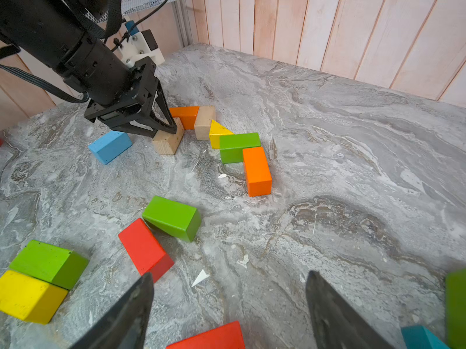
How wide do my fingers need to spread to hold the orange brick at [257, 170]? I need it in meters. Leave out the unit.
0.031
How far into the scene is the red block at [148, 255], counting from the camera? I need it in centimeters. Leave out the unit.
19.8
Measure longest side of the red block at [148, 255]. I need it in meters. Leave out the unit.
0.063
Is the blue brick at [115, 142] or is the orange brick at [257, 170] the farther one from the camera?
blue brick
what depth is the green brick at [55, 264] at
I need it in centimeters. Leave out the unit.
20.0
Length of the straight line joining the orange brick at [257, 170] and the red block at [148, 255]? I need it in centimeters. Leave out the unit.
15.3
